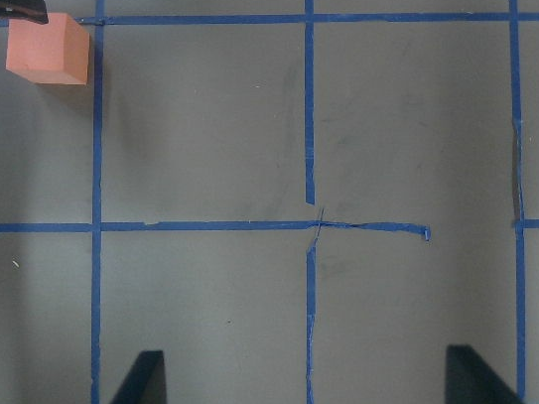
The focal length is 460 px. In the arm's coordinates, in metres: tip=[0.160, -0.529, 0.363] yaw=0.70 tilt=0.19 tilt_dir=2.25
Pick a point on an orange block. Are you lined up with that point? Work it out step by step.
Orange block: at (49, 53)
Spot straight below the gripper: (281, 272)
Offset right in the picture ≈ -0.233 m
Offset up in the picture ≈ 0.236 m
Picture right, in the arm's axes = (cos(yaw), sin(yaw)) = (cos(0.70), sin(0.70)) = (0.765, 0.644)
Picture up, in the arm's axes = (-sin(yaw), cos(yaw)) = (-0.644, 0.765)
Move = offset right × picture right + offset up × picture up = -0.233 × (0.765, 0.644) + 0.236 × (-0.644, 0.765) = (-0.330, 0.030) m
New position = tip + move = (0.160, -0.529) + (-0.330, 0.030) = (-0.170, -0.499) m
Distance to move = √((-0.330)² + 0.030²) = 0.331 m
Lined up (within 0.02 m)? 0.331 ≥ 0.02, so no
